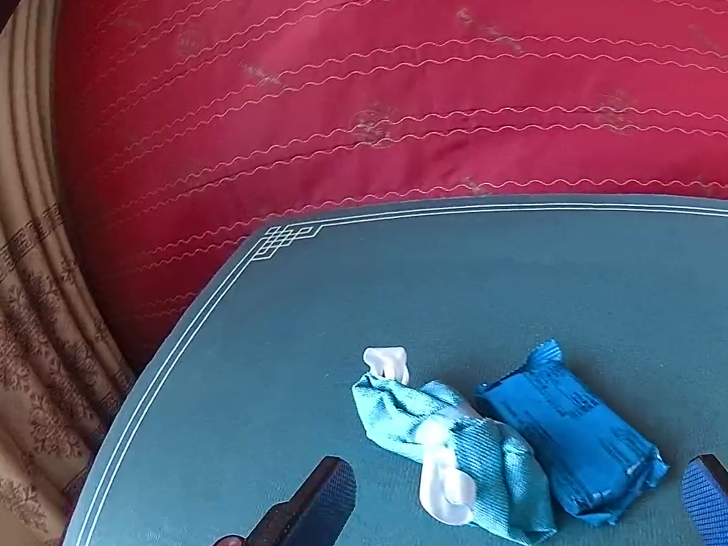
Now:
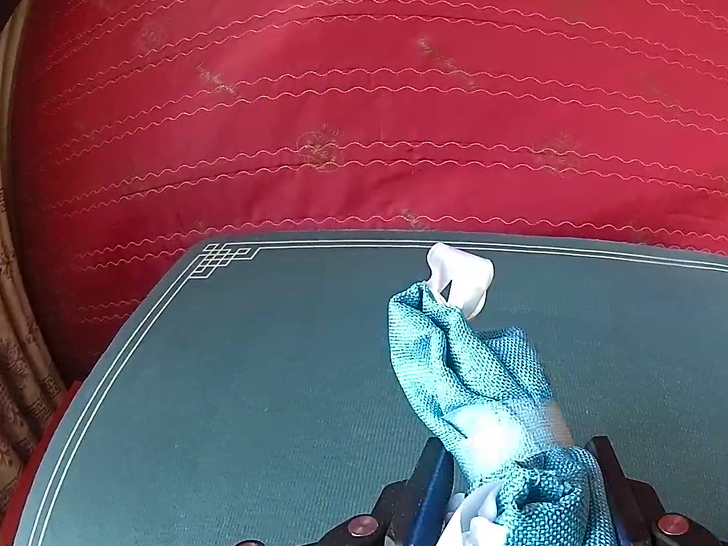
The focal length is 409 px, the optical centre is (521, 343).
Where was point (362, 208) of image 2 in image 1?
[423, 179]
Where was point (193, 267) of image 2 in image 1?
[255, 250]
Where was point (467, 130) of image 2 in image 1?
[521, 94]
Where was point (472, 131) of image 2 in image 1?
[526, 94]
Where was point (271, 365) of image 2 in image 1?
[330, 332]
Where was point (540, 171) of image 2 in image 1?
[600, 130]
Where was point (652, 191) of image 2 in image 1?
[717, 144]
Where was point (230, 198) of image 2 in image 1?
[289, 183]
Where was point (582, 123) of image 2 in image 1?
[637, 78]
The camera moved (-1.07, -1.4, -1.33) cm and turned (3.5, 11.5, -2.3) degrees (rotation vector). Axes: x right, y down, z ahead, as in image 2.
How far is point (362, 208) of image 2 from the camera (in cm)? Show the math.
Same point in image 1: (423, 179)
Lens distortion: too large to triangulate
Estimated depth ≈ 48.9 cm
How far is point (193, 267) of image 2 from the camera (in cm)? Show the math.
Same point in image 1: (255, 250)
Lens distortion: too large to triangulate
Estimated depth ≈ 33.0 cm
